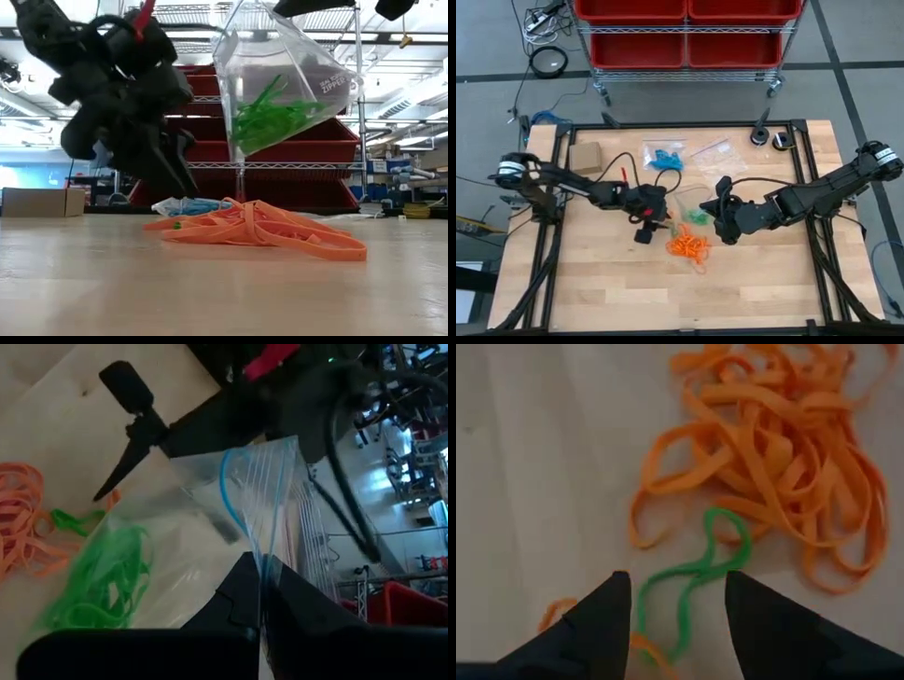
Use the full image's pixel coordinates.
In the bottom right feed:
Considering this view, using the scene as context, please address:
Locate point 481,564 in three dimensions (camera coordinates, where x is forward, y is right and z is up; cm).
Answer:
(14.8, -8.6, -2.2)

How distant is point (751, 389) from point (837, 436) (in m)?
0.044

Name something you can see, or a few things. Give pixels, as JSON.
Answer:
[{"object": "single green band", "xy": [693, 581]}]

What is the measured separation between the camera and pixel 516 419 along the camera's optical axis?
0.182 m

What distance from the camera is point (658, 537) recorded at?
15.5 centimetres

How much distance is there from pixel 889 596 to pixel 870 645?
96 millimetres

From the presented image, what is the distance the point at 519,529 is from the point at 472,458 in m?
0.049

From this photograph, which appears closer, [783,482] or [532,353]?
[783,482]

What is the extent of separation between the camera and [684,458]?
17.2cm

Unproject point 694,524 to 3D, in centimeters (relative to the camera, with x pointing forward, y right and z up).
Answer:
(15.8, 0.6, -0.5)

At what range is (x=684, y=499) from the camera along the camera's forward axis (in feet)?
0.532

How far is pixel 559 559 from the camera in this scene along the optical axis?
0.150 m

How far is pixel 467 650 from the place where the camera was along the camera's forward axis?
13.2 centimetres

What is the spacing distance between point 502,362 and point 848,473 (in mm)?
191

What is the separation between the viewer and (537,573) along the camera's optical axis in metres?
0.147

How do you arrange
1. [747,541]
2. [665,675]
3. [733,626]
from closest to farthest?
[733,626] → [665,675] → [747,541]

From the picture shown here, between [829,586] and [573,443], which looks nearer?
[829,586]

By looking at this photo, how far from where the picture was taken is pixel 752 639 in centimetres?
8.6
